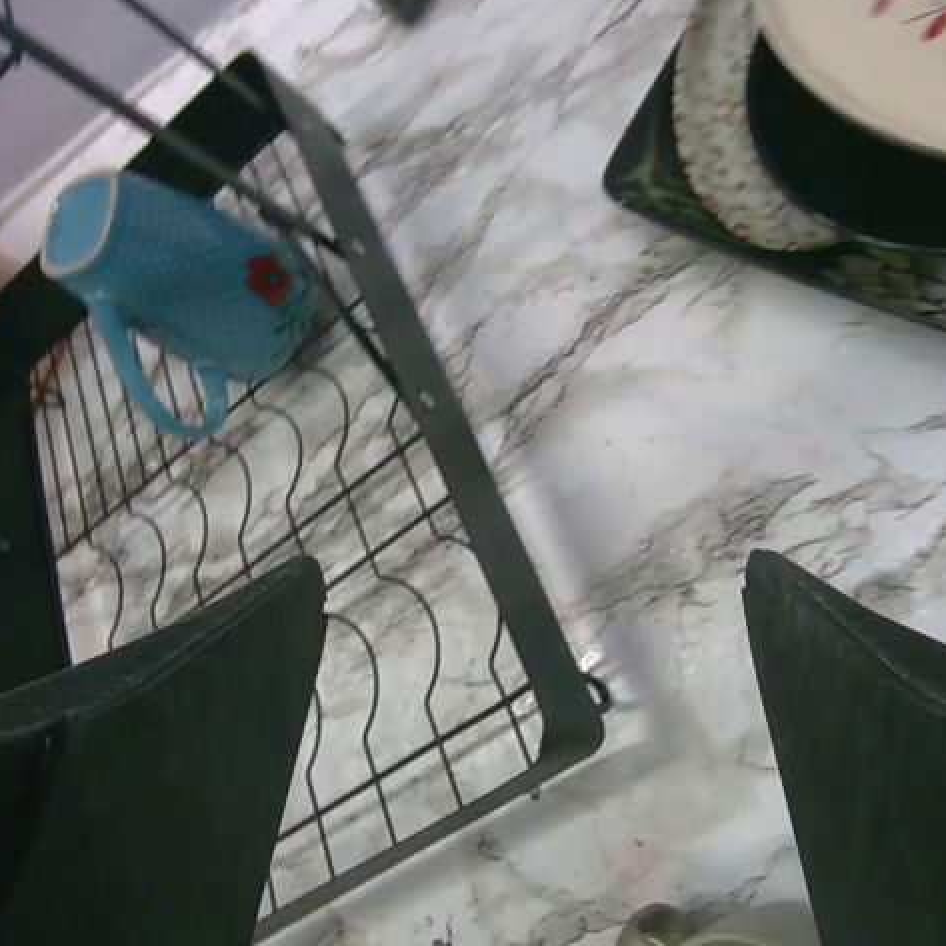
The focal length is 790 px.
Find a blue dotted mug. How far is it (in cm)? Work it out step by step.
Position in the image: (169, 271)
Edges: (105, 343), (233, 219)
Size in the image = sqrt((233 - 105)**2 + (343 - 219)**2) = 178 px
Physical size ~ 8.4 cm
Distance = focal length * physical size / size in the image = 790 * 8.4 / 178 = 37.3 cm
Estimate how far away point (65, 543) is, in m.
0.505
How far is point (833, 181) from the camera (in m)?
0.275
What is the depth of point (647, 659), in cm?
31.8
